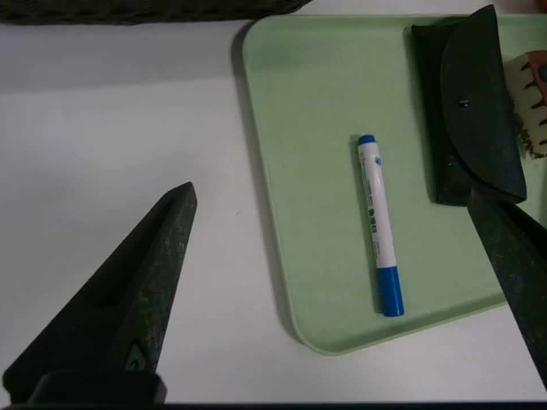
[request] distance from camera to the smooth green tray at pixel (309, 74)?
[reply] 30.6cm
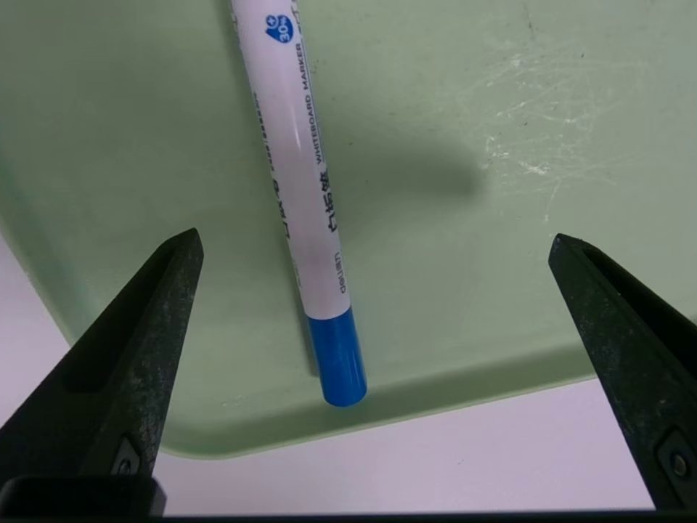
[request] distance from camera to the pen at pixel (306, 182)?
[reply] 13.1cm
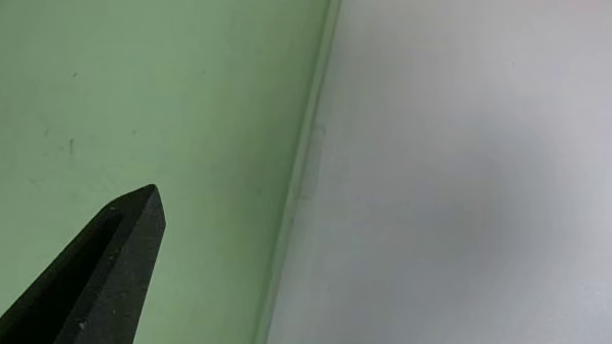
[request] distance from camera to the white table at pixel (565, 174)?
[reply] 25.3cm
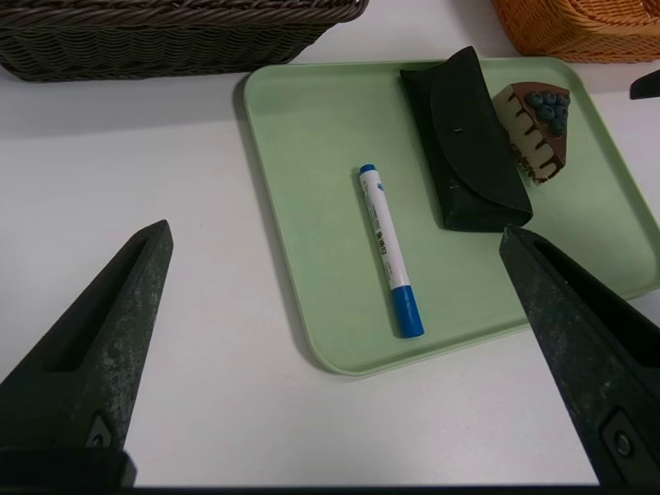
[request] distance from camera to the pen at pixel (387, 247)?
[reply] 35.0cm
